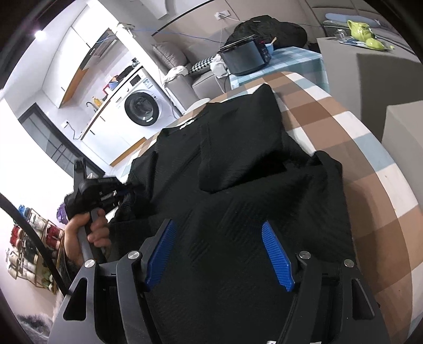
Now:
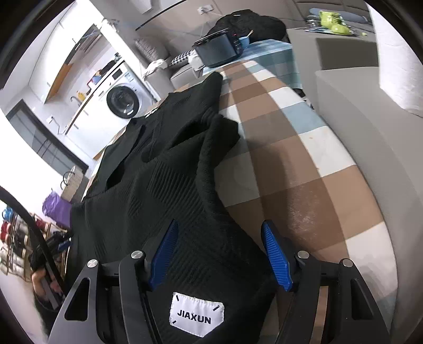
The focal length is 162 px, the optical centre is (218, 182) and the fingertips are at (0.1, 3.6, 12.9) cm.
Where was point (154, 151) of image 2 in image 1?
[215, 176]
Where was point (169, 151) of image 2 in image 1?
[250, 185]
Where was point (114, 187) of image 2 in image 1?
[159, 216]
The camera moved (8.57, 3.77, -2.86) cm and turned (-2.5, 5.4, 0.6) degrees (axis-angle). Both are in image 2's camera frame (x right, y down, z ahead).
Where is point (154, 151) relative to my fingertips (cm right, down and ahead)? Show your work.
In image 1: (215, 176)
Lens distortion: too large to triangulate
Depth ≈ 28.3 cm
Right of the camera ≈ -12.0 cm
Down from the camera ≈ -5.9 cm
Offset = (right, down, depth) − fingertips = (-12.0, -5.9, 28.3) − (0.1, 3.6, 12.9) = (-12.1, -9.5, 15.4) cm
Between the fingers? no
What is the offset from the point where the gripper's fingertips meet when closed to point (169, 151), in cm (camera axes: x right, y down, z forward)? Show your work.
In image 1: (250, 185)
Lens distortion: small
With the camera's turn undone = (250, 185) rotated by (2.5, -5.4, -0.6) degrees = (234, 178)
Shift in x = 234 − 169 = 65 px
Pixels from centre = 234 − 218 = 16 px
Depth = (focal length × move right − pixels from centre × move ahead) / shift = (162 × 8.57 − 16 × (-2.86)) / 65 = (1388.34 − (-45.76)) / 65 = 1434.1 / 65 = 22.1 cm
Right of the camera ≈ -7.1 cm
Down from the camera ≈ -4.5 cm
Offset = (right, down, depth) − fingertips = (-7.1, -4.5, 22.1) − (0.1, 3.6, 12.9) = (-7.2, -8.1, 9.2) cm
Between the fingers? no
